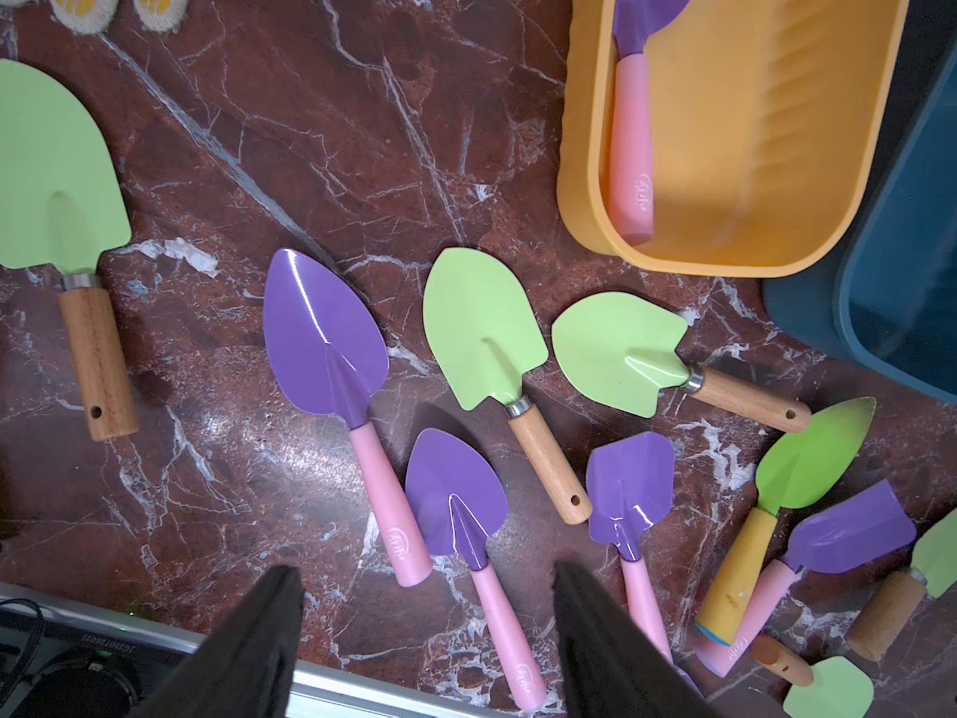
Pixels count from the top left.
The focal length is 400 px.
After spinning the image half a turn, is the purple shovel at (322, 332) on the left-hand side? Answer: no
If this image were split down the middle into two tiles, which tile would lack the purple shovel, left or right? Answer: right
